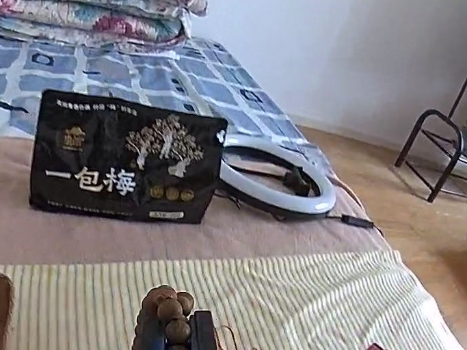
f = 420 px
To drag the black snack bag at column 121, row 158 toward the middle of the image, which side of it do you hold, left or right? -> right
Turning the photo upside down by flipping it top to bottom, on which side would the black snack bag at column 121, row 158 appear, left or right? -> left
